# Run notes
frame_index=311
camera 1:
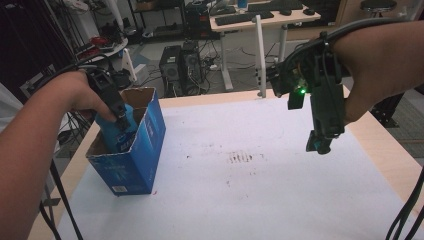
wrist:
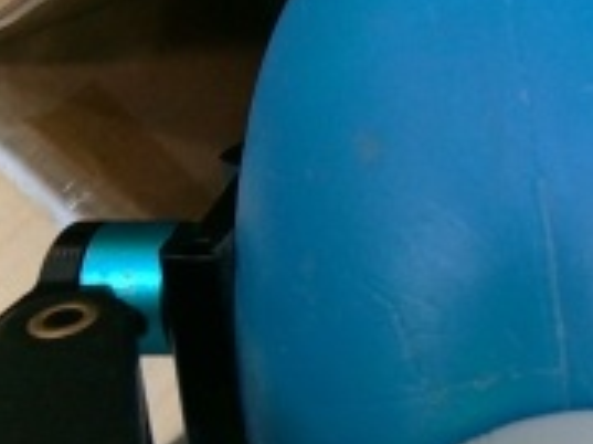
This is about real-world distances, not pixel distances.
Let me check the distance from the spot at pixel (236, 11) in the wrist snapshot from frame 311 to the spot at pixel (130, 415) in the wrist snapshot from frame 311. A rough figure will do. 8 in
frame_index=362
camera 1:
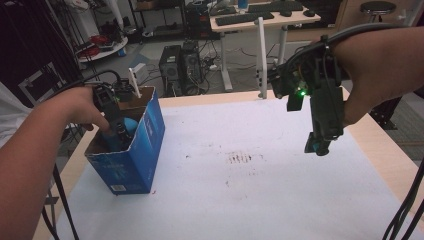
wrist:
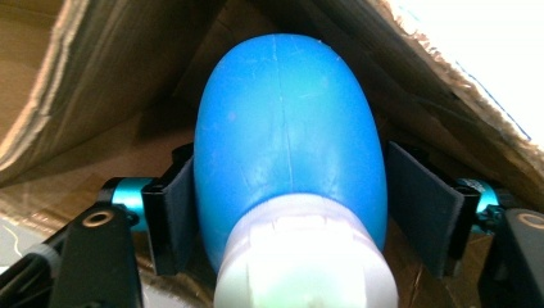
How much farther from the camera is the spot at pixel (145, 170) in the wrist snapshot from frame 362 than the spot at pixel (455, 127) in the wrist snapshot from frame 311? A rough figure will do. 2 in
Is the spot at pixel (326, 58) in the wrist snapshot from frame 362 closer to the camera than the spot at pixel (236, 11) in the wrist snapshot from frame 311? yes
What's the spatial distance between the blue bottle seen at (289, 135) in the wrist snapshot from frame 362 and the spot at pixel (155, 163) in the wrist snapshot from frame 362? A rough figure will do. 3 in
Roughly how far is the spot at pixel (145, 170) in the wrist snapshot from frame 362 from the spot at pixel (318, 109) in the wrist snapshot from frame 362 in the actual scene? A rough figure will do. 3 in
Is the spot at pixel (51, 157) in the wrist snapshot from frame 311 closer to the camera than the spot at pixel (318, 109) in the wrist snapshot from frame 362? no
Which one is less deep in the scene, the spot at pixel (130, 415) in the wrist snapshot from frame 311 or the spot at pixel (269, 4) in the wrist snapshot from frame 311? the spot at pixel (130, 415) in the wrist snapshot from frame 311
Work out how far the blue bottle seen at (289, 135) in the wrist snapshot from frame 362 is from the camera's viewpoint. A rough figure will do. 3 in
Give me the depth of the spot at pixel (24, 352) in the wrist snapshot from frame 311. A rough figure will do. 3 in
